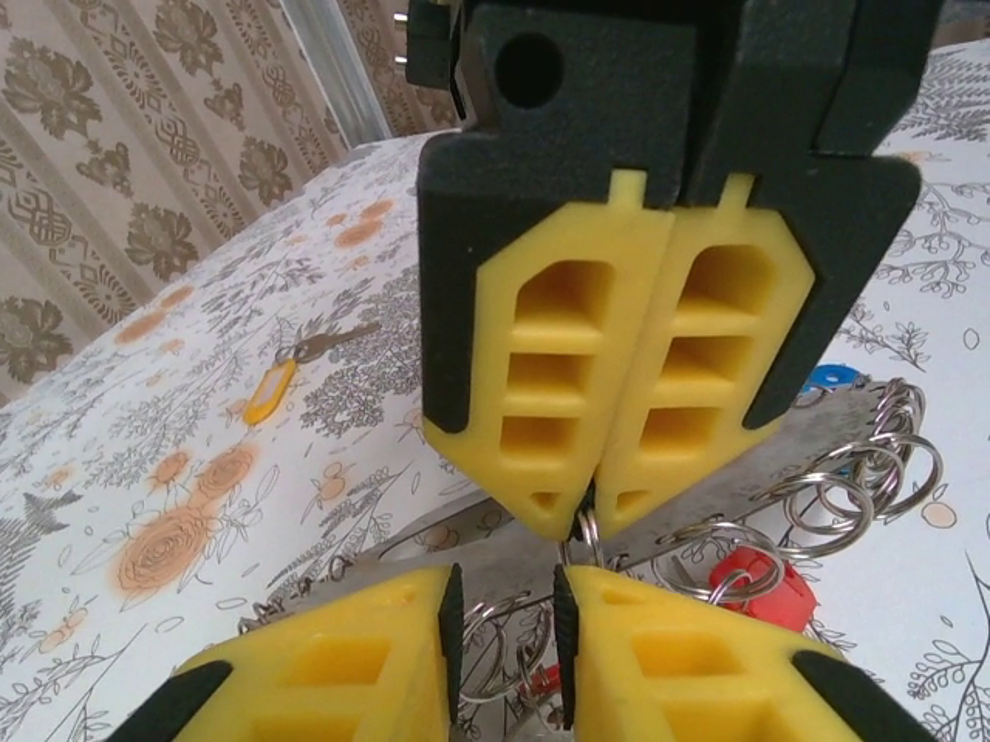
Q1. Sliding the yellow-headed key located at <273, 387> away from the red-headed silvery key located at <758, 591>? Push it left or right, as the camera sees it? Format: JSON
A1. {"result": "left"}

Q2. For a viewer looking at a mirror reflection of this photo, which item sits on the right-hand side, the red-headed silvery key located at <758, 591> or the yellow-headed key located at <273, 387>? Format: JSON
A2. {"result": "the yellow-headed key"}

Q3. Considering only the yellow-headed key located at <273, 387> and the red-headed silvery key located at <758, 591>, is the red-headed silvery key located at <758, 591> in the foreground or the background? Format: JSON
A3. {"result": "the foreground"}

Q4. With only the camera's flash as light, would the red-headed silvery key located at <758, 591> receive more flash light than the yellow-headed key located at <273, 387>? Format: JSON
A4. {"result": "yes"}

